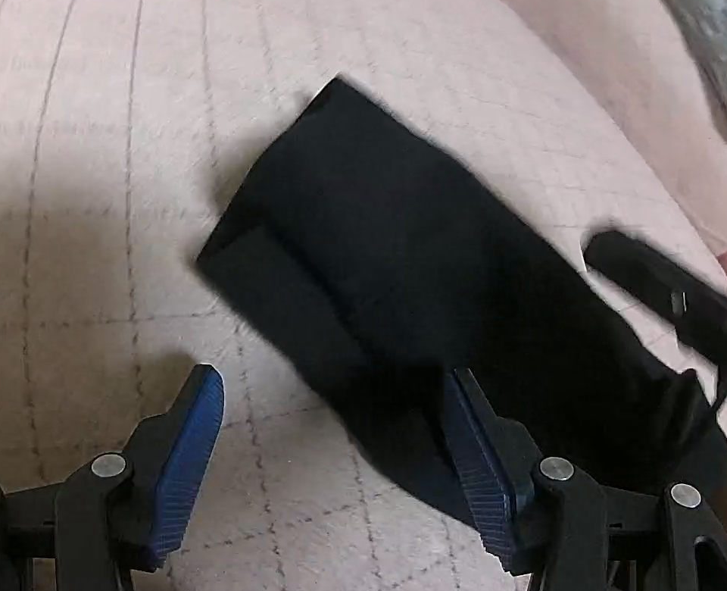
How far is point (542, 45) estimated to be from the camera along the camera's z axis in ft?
1.58

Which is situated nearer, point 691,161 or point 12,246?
point 12,246

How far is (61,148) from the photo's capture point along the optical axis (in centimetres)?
13.9

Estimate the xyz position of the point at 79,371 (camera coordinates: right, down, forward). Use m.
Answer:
(-0.085, 0.024, 0.121)

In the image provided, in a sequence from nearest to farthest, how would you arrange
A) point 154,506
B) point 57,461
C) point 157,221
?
point 154,506 → point 57,461 → point 157,221

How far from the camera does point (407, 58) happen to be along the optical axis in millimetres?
291

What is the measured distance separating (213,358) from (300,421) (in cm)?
3.7

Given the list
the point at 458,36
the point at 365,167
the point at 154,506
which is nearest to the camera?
the point at 154,506

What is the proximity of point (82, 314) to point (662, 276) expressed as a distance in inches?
7.17

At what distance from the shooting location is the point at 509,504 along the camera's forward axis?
0.07m

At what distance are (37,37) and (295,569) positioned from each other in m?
0.24

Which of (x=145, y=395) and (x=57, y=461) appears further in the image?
(x=145, y=395)

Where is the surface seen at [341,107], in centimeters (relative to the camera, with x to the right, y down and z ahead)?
(-0.9, -8.1, 19.0)

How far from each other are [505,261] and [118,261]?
16.4 centimetres

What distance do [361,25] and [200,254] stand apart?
216 mm

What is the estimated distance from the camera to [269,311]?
0.16 m

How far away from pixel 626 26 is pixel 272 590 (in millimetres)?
695

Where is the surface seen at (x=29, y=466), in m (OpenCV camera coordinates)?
(-0.094, 0.051, 0.102)

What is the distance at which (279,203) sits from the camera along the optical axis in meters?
0.16

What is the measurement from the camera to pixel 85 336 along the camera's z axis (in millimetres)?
125

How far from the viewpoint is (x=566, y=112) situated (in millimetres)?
417

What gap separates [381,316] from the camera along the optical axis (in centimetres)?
17.0

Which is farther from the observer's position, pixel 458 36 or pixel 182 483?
pixel 458 36
